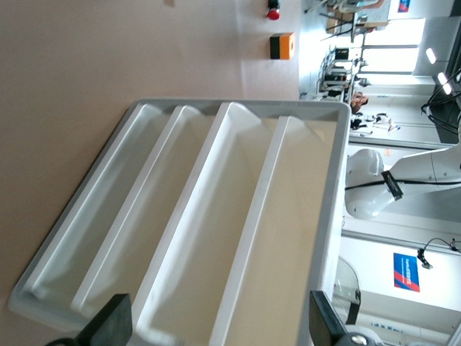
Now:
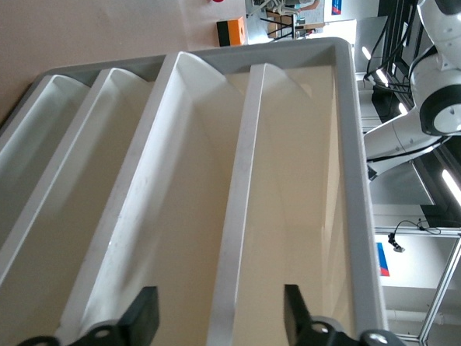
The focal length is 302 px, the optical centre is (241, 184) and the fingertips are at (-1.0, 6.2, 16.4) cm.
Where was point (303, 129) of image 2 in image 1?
[315, 161]
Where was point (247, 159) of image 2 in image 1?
[264, 186]
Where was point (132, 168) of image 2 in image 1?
[193, 183]
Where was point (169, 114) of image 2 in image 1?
[219, 145]
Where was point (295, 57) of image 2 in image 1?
[312, 113]
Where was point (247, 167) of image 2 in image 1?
[263, 192]
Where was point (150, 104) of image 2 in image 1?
[208, 139]
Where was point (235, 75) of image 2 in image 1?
[268, 119]
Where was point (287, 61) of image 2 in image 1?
[306, 115]
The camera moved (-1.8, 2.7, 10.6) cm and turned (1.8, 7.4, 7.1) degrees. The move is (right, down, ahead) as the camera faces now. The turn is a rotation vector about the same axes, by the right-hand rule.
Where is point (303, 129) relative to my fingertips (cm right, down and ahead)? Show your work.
In image 1: (315, 161)
Lens distortion: small
Without the rotation = (315, 161) rotated by (-1.8, -7.4, -7.1) degrees = (272, 165)
Shift in y = 165 − 129 = 36 px
Pixels from centre = 165 − 184 = -19 px
Depth = (focal length × move down − pixels from centre × move ahead) ÷ shift = (302 × 2.7 − (-19) × 10.6) ÷ 36 = (815.4 − (-201.4)) ÷ 36 = 1016.8 ÷ 36 = 28.2 cm
Right of the camera = (x − centre x) × depth ÷ focal length = (303 − 241) × 28.2 ÷ 302 = 5.8 cm
Down from the camera = (y − centre y) × depth ÷ focal length = (129 − 184) × 28.2 ÷ 302 = -5.1 cm
Offset = (right, down, depth) − fingertips = (5.8, -5.1, 28.2) − (-1.0, 6.2, 16.4) = (6.8, -11.3, 11.8) cm
Would the fingertips close on that exact spot? no
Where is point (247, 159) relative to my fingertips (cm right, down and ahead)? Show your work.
In image 1: (264, 186)
Lens distortion: small
Without the rotation = (264, 186) rotated by (-1.8, -7.4, -7.1) degrees = (226, 195)
Shift in y = 195 − 159 = 36 px
Pixels from centre = 195 − 184 = 11 px
Depth = (focal length × move down − pixels from centre × move ahead) ÷ shift = (302 × 2.7 − 11 × 10.6) ÷ 36 = (815.4 − 116.6) ÷ 36 = 698.8 ÷ 36 = 19.4 cm
Right of the camera = (x − centre x) × depth ÷ focal length = (247 − 241) × 19.4 ÷ 302 = 0.4 cm
Down from the camera = (y − centre y) × depth ÷ focal length = (159 − 184) × 19.4 ÷ 302 = -1.6 cm
Offset = (right, down, depth) − fingertips = (0.4, -1.6, 19.4) − (-1.0, 6.2, 16.4) = (1.4, -7.8, 3.0) cm
Would the fingertips close on that exact spot? no
